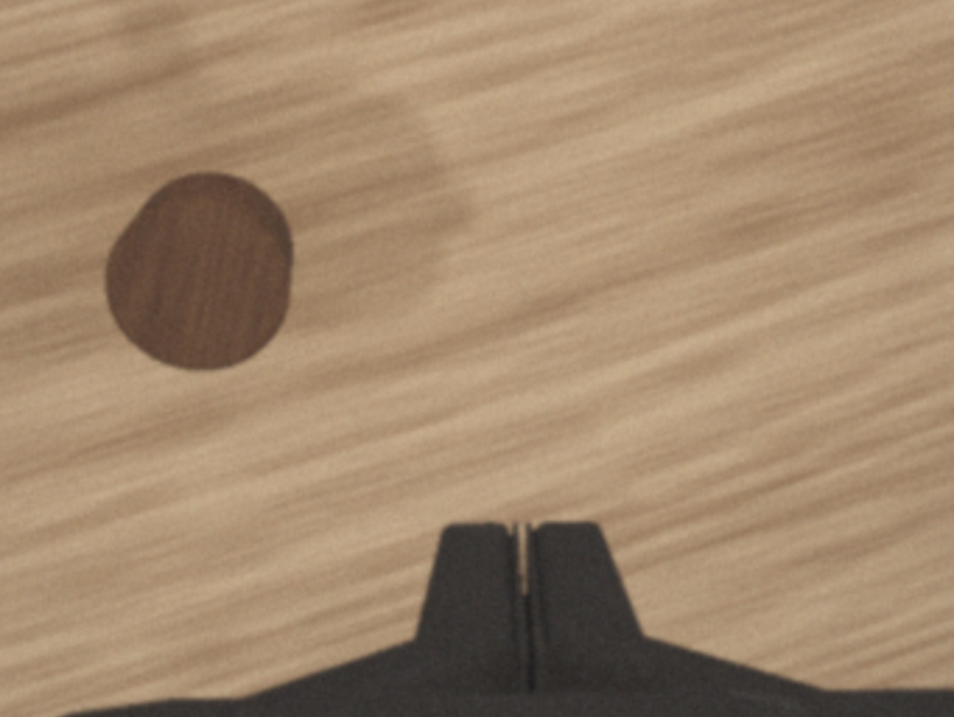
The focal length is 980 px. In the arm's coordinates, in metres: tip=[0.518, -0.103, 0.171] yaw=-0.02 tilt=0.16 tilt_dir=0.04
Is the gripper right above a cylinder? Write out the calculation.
Cylinder: pixel (202, 273)
Spot straight below the gripper: (403, 244)
Error right in the picture ~ -0.047 m
Error up in the picture ~ 0.004 m
Picture right, in the arm's axes = (cos(yaw), sin(yaw)) = (cos(-0.02), sin(-0.02)) = (1.000, -0.020)
Picture up, in the arm's axes = (-sin(yaw), cos(yaw)) = (0.020, 1.000)
Move = error right * picture right + error up * picture up = -0.047 * (1.000, -0.020) + 0.004 * (0.020, 1.000) = (-0.047, 0.005) m
Goal = tip + move = (0.518, -0.103) + (-0.047, 0.005) = (0.471, -0.098) m
Distance to move = sqrt((-0.047)**2 + 0.005**2) = 0.047 m
Lined up (within 0.02 m)? 0.047 >= 0.02, so no
